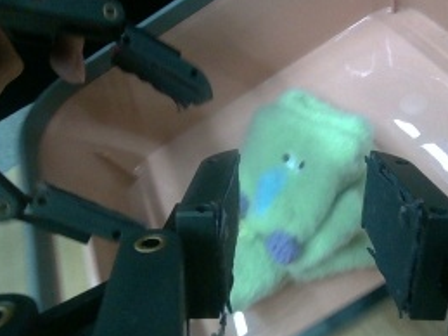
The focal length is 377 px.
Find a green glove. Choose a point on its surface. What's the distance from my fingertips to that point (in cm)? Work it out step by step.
Where the fingertips would meet: pixel (295, 195), depth ≈ 11.2 cm
Green glove: pixel (299, 186), depth ≈ 17.9 cm
Forward = object depth − fingertip depth = 17.9 − 11.2 = 6.7 cm
Right of the fingertips ≈ 0.8 cm
Down from the fingertips ≈ 0.1 cm
Total distance = √(forward² + right² + down²) = √(6.7² + 0.8² + 0.1²) = 6.7 cm
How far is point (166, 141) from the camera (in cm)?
28.1
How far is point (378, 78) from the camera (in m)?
0.250
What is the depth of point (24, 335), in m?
0.054
